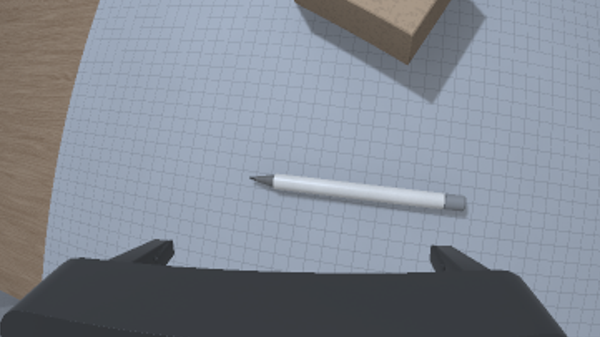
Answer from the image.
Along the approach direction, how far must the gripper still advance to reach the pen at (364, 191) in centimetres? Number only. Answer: 6.4
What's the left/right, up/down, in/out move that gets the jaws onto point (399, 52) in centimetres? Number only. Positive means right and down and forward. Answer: 5.0, -7.6, 8.6
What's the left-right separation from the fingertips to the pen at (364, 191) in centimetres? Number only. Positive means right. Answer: 3.0
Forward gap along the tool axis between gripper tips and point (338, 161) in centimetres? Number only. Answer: 8.0
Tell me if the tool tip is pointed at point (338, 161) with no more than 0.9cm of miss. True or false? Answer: false
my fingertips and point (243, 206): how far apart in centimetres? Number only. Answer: 8.6
